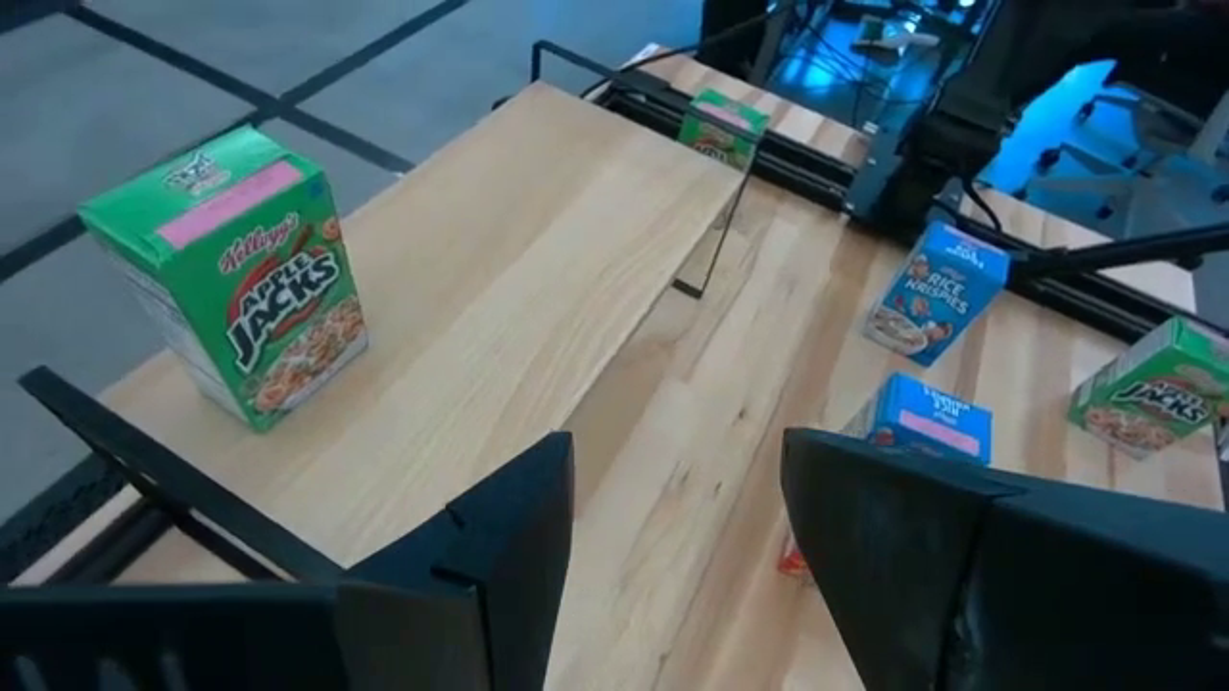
Which horizontal direction does the green cereal box at (216,229) take toward the blue box at (949,279) in this image, right or left?
Right.
quick depth q: does the blue box at (949,279) need to go farther from the cam or closer to the cam to get to the green cereal box at (216,229)?
Closer.
Does the blue box at (949,279) exceed the width that fits between gripper fingers opened to 10 centimetres?
No.
